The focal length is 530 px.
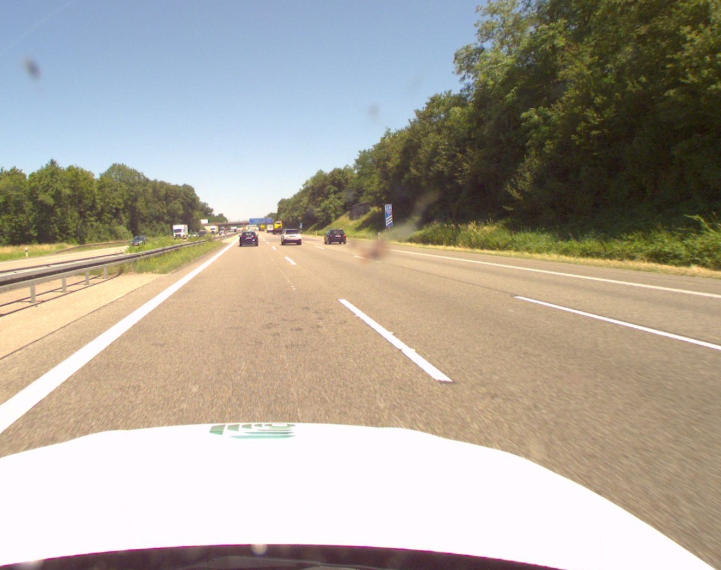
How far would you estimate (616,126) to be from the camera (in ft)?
102

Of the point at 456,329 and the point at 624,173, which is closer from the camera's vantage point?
the point at 456,329

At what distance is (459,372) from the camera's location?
593 cm

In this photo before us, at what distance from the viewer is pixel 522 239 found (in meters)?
31.8

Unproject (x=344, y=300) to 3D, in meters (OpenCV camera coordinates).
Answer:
(-0.43, 0.30, 11.27)

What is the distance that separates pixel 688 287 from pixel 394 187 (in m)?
57.0

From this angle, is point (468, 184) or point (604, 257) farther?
point (468, 184)

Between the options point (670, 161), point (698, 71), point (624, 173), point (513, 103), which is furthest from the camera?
point (513, 103)

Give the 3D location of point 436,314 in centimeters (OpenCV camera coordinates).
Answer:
(118, 46, 977)

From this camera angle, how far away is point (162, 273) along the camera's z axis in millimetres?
18075

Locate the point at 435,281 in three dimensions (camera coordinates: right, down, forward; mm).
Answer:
(1853, -145, 15340)

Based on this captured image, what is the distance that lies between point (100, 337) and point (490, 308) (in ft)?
22.5

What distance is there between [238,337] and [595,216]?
27.4 metres

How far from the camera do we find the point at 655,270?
18876 millimetres

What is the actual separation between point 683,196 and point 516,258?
742 cm

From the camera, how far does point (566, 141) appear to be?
110 ft

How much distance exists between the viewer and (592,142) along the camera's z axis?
3016 centimetres

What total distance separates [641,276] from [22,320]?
52.0 feet

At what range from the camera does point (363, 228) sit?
79780mm

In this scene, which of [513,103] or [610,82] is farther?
[513,103]

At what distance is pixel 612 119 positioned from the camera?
29435 mm

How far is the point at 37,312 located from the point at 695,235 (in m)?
21.5

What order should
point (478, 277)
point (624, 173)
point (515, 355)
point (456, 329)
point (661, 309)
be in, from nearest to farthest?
point (515, 355), point (456, 329), point (661, 309), point (478, 277), point (624, 173)
